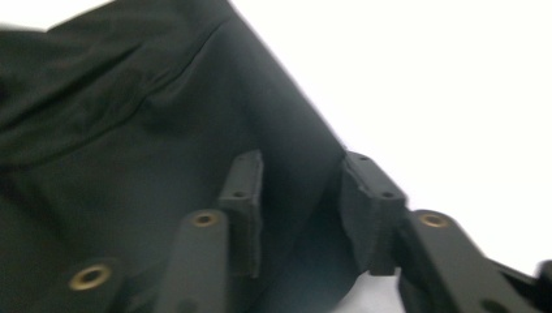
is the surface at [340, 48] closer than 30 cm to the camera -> yes
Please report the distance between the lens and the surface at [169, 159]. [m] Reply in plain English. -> The surface at [169, 159] is at a depth of 0.158 m.
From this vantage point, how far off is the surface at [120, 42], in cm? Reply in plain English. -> Looking through the camera, the surface at [120, 42] is about 20.4 cm away.
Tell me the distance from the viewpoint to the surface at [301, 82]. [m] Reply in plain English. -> From the lens, the surface at [301, 82] is about 0.176 m away.
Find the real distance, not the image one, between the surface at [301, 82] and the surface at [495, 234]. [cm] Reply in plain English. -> The distance from the surface at [301, 82] to the surface at [495, 234] is 12.5 cm.
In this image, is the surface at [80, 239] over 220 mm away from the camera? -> no
